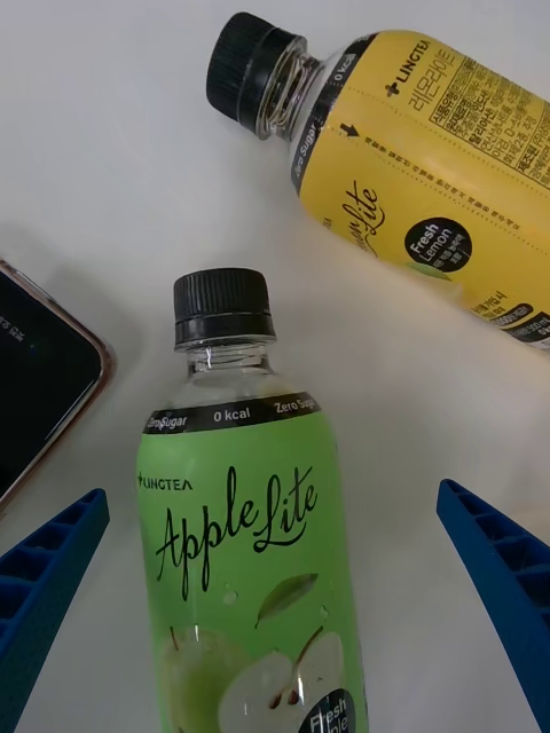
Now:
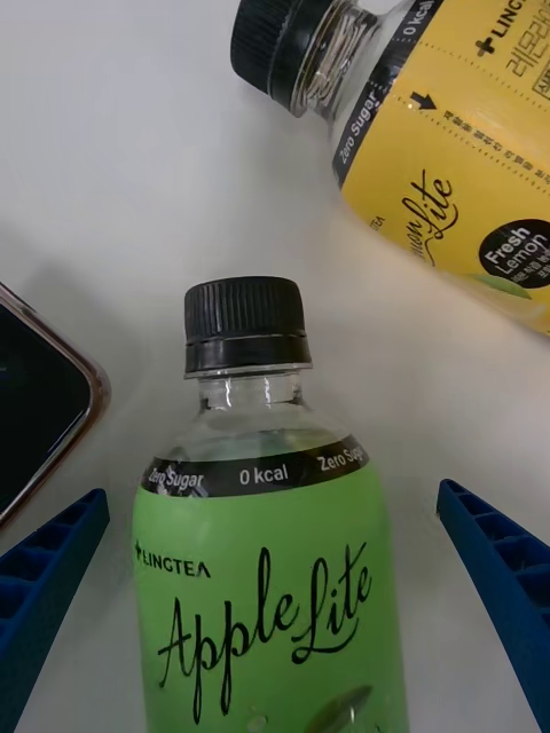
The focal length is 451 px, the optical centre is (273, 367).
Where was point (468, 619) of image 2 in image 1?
[421, 554]
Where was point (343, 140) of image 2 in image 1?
[295, 159]
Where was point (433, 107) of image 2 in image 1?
[357, 134]
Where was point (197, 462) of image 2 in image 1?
[183, 408]
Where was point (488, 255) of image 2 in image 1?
[412, 247]
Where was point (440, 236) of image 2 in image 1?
[374, 232]
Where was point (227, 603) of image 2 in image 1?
[204, 507]
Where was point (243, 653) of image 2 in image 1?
[217, 544]
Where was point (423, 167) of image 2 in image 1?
[354, 179]
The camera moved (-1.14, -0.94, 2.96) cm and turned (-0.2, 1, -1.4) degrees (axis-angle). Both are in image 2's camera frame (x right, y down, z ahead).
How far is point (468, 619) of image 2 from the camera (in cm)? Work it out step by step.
In image 1: (421, 554)
Lens distortion: small
Without the rotation = (421, 554) rotated by (0.2, -1, 1.4) degrees = (408, 555)
Shift in y = 555 − 619 = -64 px
Pixels from centre = 555 − 367 = 188 px
Depth = (focal length × move down − pixels from centre × move ahead) / shift = (451 × (-0.94) − 188 × 2.96) / (-64) = (-423.94 − 556.48) / (-64) = -980.42 / (-64) = 15.3 cm
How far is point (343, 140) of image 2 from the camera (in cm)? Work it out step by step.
In image 1: (295, 159)
Lens distortion: small
Without the rotation = (295, 159) rotated by (0.2, -1, 1.4) degrees = (292, 158)
Shift in x = 292 − 343 = -51 px
Pixels from centre = 292 − 273 = 19 px
Depth = (focal length × move right − pixels from centre × move ahead) / shift = (451 × (-1.14) − 19 × 2.96) / (-51) = (-514.14 − 56.24) / (-51) = -570.38 / (-51) = 11.2 cm
